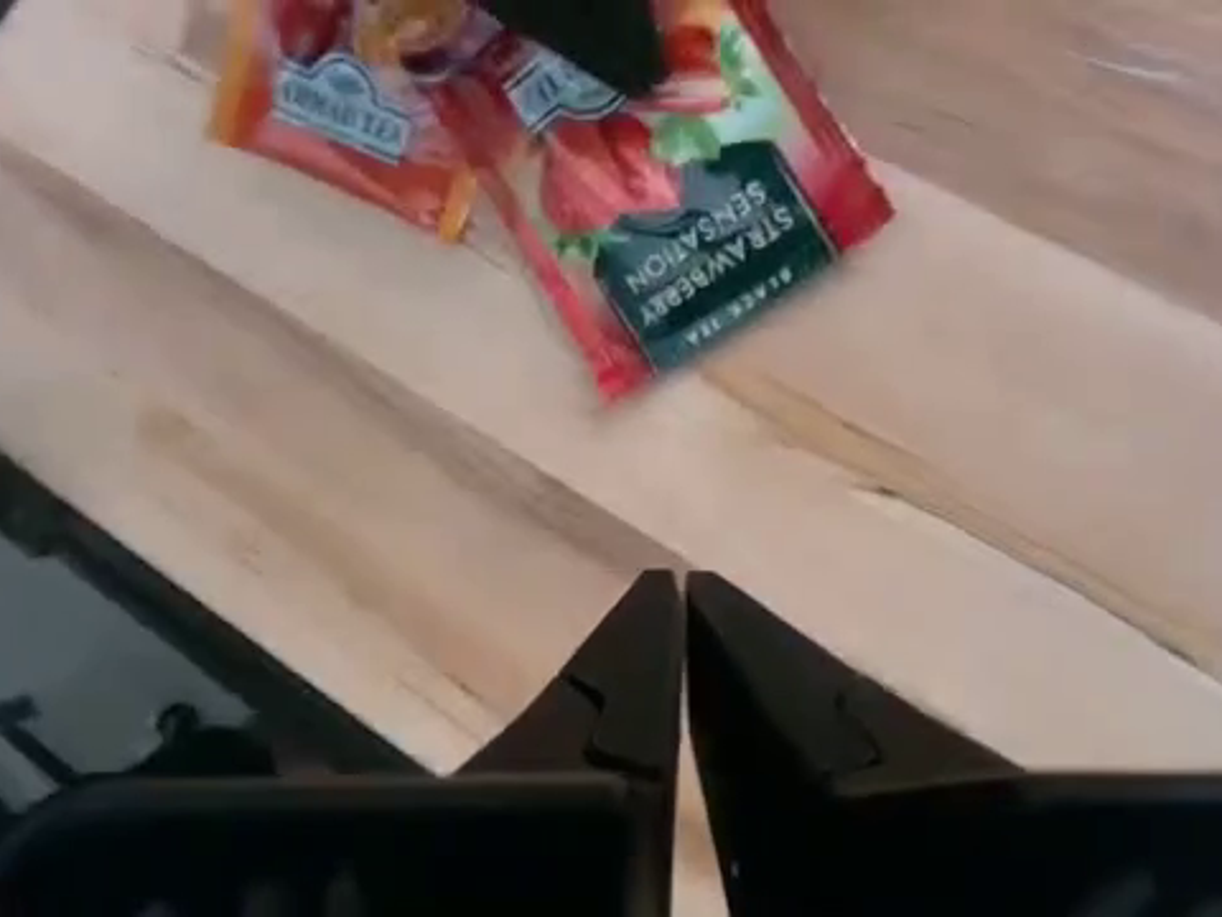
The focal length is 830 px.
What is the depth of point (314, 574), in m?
0.222
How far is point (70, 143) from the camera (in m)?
0.215
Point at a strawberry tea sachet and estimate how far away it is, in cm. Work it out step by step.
Location: (686, 194)
Endpoints: (517, 241), (802, 74)
Size in the image = √((802 − 517)² + (241 − 74)²) = 330 px
True size ≈ 6.4 cm
Distance from the camera = focal length × true size / size in the image = 830 × 6.4 / 330 = 16.1 cm
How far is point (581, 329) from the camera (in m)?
0.174
